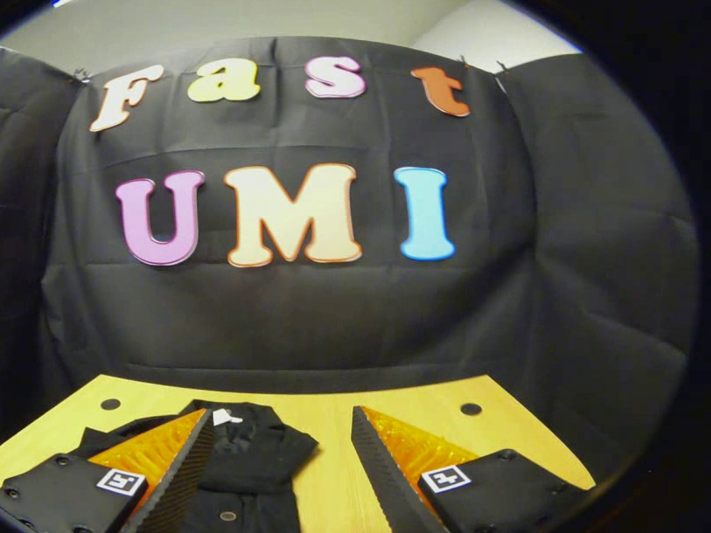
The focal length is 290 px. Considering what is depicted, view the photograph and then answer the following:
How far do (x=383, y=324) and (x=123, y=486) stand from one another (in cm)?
78.4

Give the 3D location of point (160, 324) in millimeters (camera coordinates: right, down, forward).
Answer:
(-550, 178, 671)

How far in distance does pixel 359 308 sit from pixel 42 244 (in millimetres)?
1140

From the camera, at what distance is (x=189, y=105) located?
0.702 meters

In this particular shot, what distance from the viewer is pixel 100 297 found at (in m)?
0.628

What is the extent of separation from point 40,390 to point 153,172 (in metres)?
0.982

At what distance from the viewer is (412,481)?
2.78 inches

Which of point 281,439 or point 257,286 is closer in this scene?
point 281,439

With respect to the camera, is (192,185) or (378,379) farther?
(378,379)

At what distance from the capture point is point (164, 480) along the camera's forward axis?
52 mm

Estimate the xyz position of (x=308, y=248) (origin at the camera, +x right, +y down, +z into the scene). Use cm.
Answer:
(-12.2, -5.6, 75.8)

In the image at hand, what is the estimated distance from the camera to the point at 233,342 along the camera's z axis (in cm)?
71.6

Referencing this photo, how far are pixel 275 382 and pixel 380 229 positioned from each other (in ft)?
1.890

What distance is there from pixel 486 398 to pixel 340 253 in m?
0.568

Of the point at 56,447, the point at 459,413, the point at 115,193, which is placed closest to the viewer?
the point at 56,447

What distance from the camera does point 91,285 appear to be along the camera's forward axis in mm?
621

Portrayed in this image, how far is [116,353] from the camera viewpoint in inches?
25.00

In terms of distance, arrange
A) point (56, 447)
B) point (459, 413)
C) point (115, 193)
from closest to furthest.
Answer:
point (56, 447), point (459, 413), point (115, 193)

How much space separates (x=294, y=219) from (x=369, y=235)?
0.681 feet

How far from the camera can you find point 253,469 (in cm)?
30.8

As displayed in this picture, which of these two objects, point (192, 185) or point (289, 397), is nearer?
point (289, 397)

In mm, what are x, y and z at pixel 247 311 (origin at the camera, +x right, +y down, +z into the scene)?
(-287, 134, 724)

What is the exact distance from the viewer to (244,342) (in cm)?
72.2
